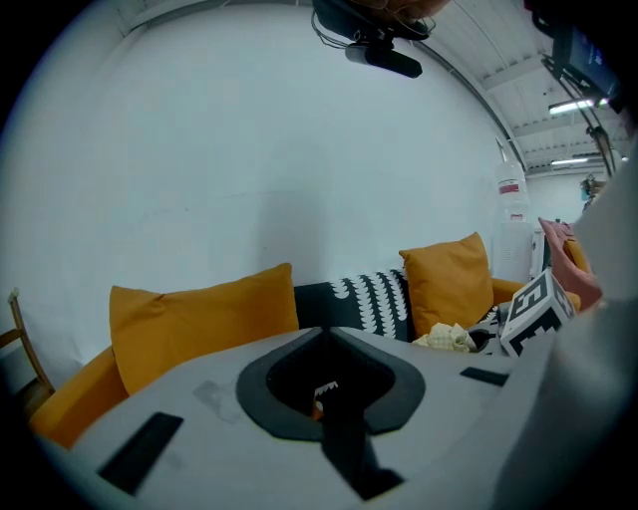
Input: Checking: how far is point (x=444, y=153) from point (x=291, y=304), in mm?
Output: 1037 millimetres
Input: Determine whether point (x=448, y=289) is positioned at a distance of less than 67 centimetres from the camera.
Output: Yes
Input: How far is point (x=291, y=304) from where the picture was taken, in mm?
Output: 286 millimetres
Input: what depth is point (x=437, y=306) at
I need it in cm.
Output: 35.7 centimetres
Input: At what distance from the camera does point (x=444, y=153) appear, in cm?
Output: 59.9 centimetres
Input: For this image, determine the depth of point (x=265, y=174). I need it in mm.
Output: 391 millimetres
